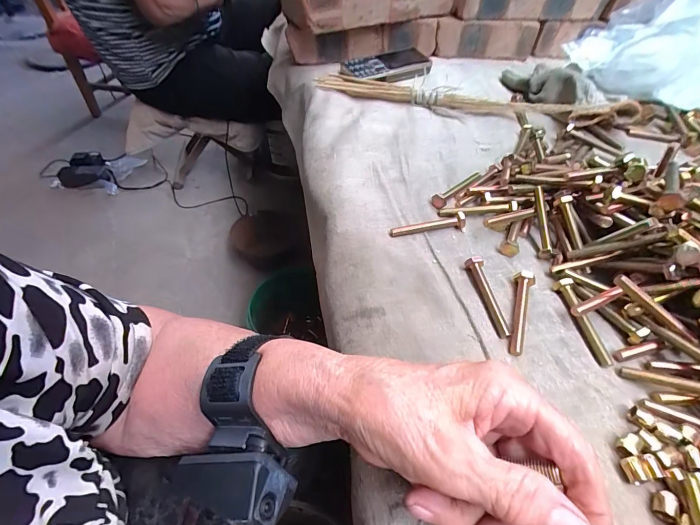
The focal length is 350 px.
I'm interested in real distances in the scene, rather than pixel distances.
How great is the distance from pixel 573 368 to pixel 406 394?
14.6 centimetres

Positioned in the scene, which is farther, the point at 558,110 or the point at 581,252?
the point at 558,110

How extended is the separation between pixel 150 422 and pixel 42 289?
0.104 metres

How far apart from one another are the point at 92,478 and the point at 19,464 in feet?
0.155

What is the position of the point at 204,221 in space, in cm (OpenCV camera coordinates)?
(-43.7, -12.3, 104.1)

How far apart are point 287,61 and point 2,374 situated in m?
0.546

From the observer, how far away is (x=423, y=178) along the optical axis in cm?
34.8

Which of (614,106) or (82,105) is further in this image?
(82,105)

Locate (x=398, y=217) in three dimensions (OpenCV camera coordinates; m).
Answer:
(0.043, -0.040, 0.311)

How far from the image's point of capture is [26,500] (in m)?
0.175

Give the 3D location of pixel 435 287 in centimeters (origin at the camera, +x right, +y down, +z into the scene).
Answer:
(6.3, 1.9, 25.8)

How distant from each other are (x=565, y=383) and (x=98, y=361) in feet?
0.956

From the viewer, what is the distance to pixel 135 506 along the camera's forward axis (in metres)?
0.252

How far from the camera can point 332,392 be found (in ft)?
0.522

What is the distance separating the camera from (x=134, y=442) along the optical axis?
234 millimetres

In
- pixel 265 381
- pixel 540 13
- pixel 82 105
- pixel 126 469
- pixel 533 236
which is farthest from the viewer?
pixel 82 105

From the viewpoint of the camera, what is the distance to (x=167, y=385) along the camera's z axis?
0.728 feet

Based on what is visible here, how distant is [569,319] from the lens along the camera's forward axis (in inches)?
9.79

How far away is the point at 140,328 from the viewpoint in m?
0.246

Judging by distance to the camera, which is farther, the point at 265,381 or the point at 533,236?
the point at 533,236

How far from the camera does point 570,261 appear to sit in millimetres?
270

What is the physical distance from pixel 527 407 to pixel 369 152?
0.999 ft

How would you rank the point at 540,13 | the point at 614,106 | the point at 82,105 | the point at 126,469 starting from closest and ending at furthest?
the point at 126,469 → the point at 614,106 → the point at 540,13 → the point at 82,105
